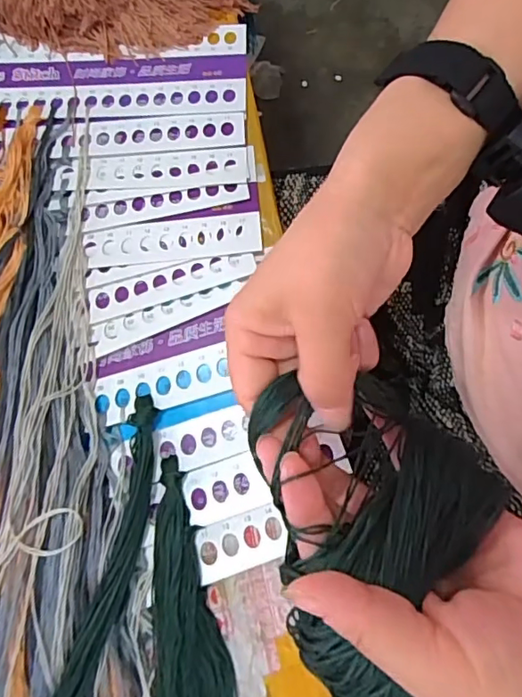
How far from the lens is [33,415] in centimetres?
33.3

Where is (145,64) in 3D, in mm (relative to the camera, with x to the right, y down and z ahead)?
(-90, -222, 378)

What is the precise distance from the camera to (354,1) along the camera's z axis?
3.187 ft

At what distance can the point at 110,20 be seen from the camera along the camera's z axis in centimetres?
37.0

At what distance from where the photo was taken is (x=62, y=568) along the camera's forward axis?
1.081 ft

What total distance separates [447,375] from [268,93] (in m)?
0.775

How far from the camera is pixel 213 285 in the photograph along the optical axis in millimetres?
357

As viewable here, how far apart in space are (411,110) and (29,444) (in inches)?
11.00

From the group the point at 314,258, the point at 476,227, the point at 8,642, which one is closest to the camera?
the point at 314,258

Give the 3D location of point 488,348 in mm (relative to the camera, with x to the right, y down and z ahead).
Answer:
(140, -4, 336)

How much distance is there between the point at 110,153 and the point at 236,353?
0.735 feet

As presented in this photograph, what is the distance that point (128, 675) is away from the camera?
337 mm

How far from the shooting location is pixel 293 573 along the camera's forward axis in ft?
0.701

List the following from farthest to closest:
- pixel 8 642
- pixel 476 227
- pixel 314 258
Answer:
pixel 476 227
pixel 8 642
pixel 314 258

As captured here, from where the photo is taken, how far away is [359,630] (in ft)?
0.617

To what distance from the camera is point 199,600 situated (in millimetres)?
338

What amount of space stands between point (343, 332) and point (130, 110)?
10.77 inches

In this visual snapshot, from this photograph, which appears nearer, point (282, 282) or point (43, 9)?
point (282, 282)

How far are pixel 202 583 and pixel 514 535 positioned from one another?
189 millimetres

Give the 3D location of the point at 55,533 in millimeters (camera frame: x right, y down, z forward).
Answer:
(-116, 98, 330)

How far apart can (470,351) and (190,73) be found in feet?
0.932

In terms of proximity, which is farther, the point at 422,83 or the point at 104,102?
the point at 104,102

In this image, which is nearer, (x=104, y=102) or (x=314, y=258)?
(x=314, y=258)
